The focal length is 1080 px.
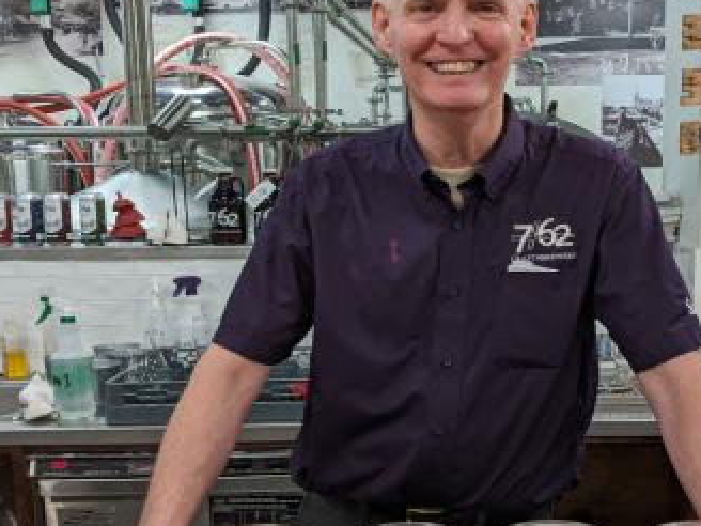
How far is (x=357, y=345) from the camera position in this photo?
2002 millimetres

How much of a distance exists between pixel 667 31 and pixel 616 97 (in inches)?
177

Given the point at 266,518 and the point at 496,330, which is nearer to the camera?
the point at 496,330

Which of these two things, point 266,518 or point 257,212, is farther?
point 257,212

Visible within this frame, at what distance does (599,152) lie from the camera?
6.78ft

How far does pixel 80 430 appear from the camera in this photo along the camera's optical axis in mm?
3212

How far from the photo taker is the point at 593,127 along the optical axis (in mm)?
8376

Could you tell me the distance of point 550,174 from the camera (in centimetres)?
204

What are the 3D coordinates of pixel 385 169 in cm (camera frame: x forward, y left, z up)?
(209, -7, 18)

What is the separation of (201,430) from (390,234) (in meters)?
0.52

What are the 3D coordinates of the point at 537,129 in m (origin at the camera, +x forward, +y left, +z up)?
(2.12, -0.37, 0.26)

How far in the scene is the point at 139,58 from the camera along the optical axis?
4271mm

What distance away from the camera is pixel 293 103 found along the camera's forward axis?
5395 millimetres

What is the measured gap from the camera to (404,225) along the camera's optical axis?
2.04 m

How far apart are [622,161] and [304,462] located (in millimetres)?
843

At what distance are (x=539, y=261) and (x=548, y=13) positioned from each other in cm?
662

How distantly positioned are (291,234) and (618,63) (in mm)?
6752

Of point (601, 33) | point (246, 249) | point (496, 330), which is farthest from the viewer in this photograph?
point (601, 33)

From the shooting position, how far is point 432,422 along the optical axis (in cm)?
193

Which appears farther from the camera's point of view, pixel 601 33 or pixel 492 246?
pixel 601 33

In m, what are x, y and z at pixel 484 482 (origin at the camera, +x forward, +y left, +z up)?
(1.93, -0.24, -0.40)

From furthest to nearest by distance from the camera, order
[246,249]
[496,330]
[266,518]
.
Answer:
[246,249], [266,518], [496,330]

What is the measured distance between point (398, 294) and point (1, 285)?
2388 mm
